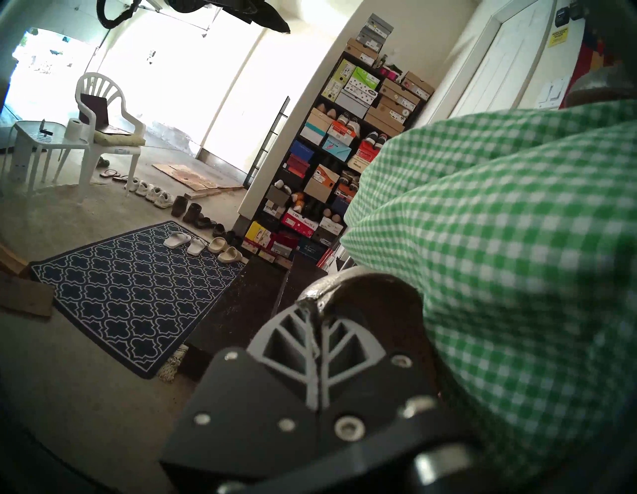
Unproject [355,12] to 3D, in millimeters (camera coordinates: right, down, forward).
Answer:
(339, -1936, 1742)

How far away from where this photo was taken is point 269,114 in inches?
167.40

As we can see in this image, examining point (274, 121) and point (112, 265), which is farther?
point (274, 121)

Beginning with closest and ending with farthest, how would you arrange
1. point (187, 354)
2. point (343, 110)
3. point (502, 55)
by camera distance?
point (187, 354)
point (502, 55)
point (343, 110)

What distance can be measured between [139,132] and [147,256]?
1.058m

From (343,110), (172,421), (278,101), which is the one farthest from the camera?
(278,101)

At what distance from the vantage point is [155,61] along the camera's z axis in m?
3.906

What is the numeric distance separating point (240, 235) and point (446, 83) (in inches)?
80.12

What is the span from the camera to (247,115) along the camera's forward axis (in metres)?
4.281

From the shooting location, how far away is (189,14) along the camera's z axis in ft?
11.374

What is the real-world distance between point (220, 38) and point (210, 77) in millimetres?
764

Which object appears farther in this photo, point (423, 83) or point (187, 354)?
point (423, 83)

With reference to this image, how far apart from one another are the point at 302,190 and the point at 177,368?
4.842ft

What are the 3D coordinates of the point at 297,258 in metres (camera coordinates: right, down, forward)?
(-0.126, 0.119, 1.700)

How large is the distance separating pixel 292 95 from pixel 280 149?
286.0 cm

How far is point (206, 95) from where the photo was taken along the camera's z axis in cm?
416.4

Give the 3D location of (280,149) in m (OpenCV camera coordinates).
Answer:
(-0.285, -0.757, 1.961)

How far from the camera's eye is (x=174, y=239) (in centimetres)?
165.5

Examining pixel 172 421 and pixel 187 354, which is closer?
pixel 172 421

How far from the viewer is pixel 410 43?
5.788ft

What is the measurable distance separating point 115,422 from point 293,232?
165.3cm

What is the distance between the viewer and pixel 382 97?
67.54 inches

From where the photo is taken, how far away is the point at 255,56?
3998mm
